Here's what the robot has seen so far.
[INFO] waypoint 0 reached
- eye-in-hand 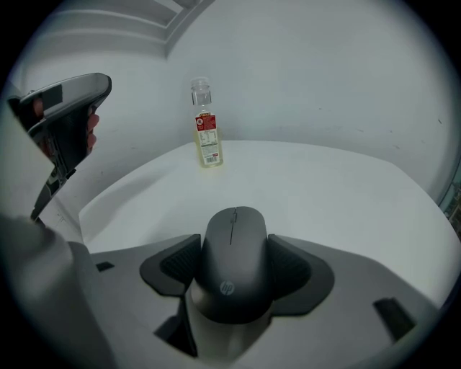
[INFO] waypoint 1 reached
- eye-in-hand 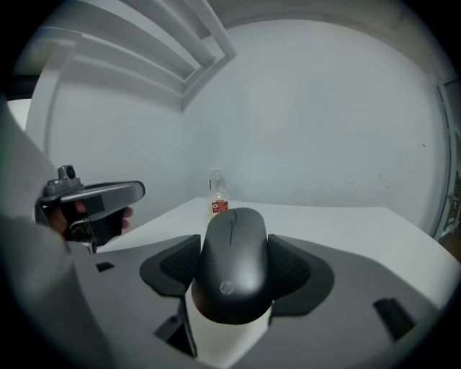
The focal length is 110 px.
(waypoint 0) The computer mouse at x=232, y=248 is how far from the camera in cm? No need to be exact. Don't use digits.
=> eight centimetres
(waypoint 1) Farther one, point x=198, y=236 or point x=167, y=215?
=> point x=167, y=215
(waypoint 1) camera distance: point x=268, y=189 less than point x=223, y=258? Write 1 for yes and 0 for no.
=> 0
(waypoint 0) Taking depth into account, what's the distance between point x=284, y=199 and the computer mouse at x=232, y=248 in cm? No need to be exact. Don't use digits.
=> twelve centimetres
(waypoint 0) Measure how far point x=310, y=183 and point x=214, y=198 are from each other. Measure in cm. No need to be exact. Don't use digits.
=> nineteen centimetres
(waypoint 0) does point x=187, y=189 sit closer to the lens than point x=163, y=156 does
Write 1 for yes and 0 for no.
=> 1
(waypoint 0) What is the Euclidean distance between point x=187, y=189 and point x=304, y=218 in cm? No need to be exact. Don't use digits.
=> twenty-one centimetres
